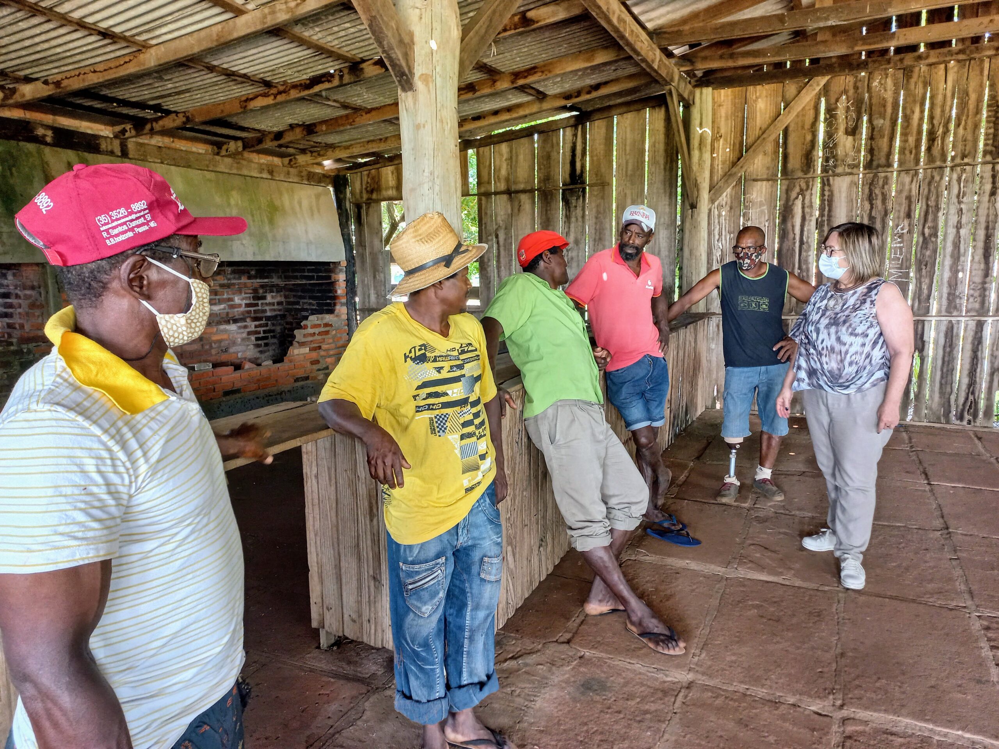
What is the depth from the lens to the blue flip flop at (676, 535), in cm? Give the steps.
Edge pixels: (647, 528), (699, 545)
Actual size across the line of sight ~ 29.6 cm
Size in pixels = sqrt((699 - 647)**2 + (545 - 528)**2) = 55 px
Focal length ~ 720 px
Distance = focal length * actual size / size in pixels = 720 * 29.6 / 55 = 387.5 cm
